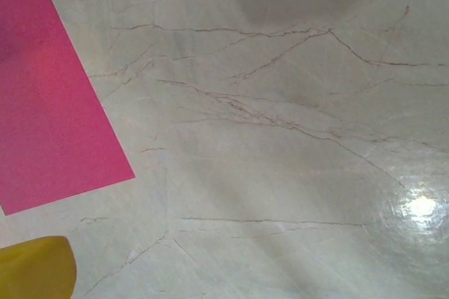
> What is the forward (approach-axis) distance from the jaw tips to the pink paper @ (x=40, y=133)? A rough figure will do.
14 centimetres
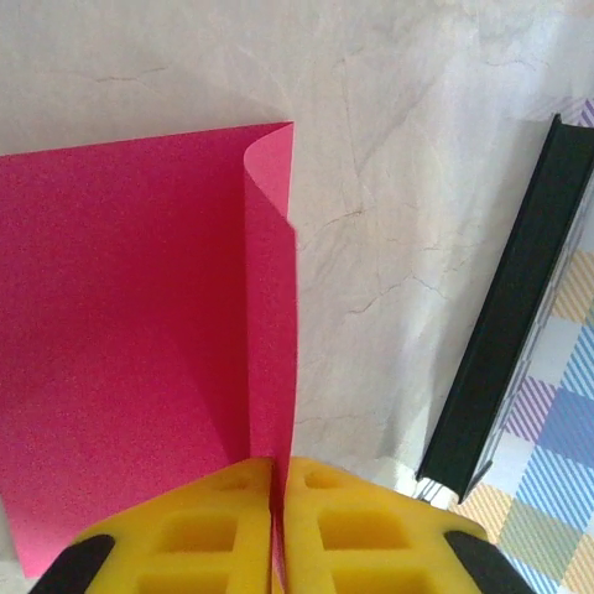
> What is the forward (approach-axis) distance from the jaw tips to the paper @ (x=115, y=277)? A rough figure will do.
3 centimetres
